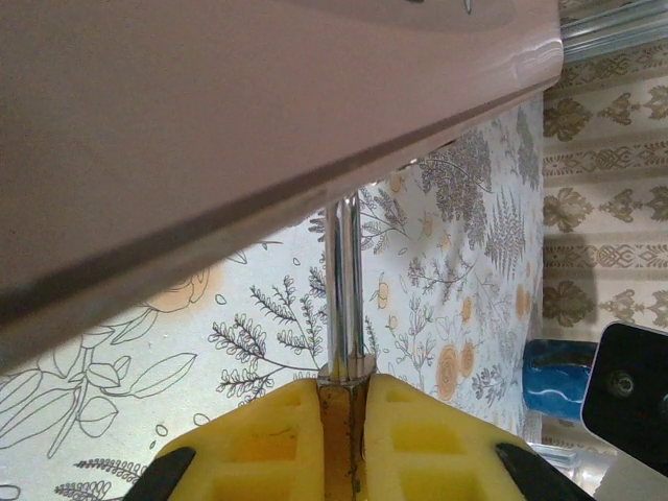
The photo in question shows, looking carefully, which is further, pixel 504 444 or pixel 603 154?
pixel 603 154

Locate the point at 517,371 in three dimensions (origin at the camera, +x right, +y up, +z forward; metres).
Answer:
(0.196, -0.131, 0.442)

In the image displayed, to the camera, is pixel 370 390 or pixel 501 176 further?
pixel 501 176

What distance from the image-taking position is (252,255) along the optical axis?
0.463 ft

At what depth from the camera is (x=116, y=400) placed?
0.104m

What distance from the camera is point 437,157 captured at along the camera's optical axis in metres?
0.274

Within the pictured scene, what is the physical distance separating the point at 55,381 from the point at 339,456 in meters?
0.067

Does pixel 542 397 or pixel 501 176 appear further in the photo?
pixel 542 397

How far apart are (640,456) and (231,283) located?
0.145 m

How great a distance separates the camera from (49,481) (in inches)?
3.61

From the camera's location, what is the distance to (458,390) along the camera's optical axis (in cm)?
29.8

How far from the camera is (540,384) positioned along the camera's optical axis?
442 mm

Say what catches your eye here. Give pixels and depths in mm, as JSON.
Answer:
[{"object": "shackle", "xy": [344, 282], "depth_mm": 84}]

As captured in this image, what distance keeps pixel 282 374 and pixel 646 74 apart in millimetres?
686

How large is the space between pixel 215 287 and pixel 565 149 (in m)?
0.650

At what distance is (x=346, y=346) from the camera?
0.278 ft

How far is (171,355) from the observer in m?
0.116

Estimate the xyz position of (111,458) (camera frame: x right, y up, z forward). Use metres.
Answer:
(-0.058, -0.053, 0.102)
